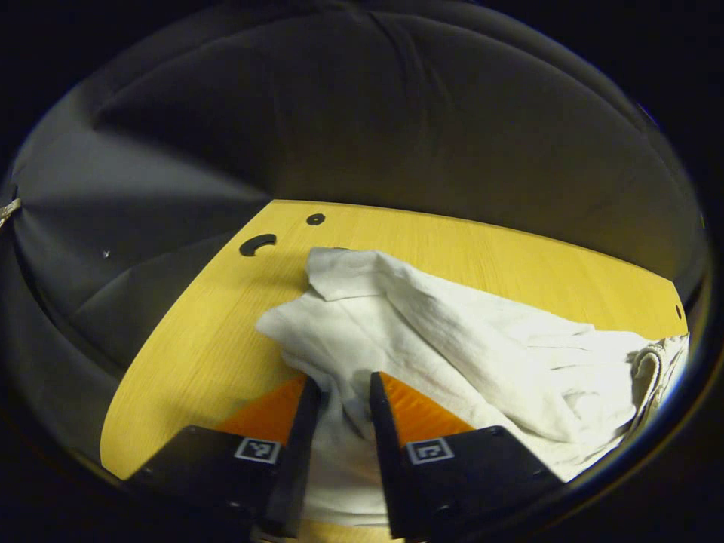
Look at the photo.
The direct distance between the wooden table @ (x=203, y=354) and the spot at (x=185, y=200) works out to 0.266 metres.
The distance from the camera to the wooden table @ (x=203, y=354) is 0.143 metres.
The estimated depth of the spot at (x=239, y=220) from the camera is 0.330 metres.
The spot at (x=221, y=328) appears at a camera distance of 0.165 metres.
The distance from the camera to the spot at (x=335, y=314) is 0.175 metres.
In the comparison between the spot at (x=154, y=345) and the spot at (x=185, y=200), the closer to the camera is the spot at (x=154, y=345).
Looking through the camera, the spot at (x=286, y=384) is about 0.116 metres away.
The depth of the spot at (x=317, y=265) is 0.176 metres.
